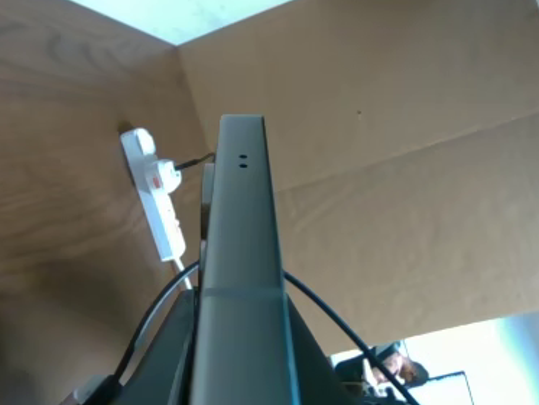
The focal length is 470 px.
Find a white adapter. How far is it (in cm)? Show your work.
Location: (156, 177)
Opposite edges: (141, 129), (182, 251)
Apparent span = √((182 - 141)² + (251 - 129)²) = 129 px
Physical span ≈ 20.0 cm
Depth = focal length × physical span / apparent span = 470 × 20.0 / 129 = 72.9 cm
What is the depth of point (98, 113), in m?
0.676
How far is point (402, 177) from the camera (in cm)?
103.1
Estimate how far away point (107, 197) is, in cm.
62.7
